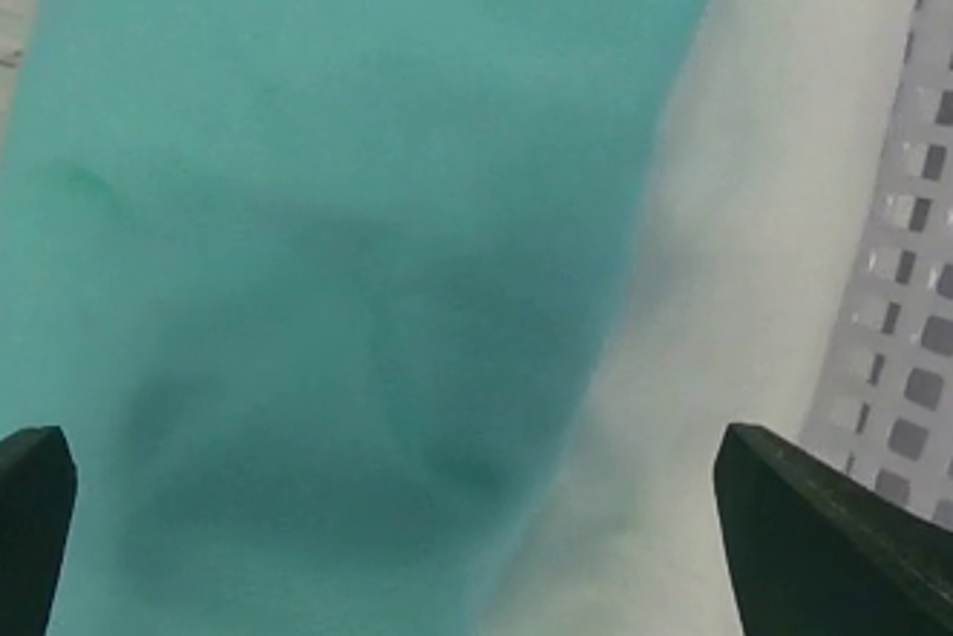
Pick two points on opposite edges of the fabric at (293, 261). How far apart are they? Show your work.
True span ≈ 9.9 cm
Edge pixels: (0, 172), (597, 355)
Apparent span = sqrt((597 - 0)^2 + (355 - 172)^2) = 624 px
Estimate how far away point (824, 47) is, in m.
0.190
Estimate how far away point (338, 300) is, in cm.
16.8
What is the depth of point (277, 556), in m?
0.170
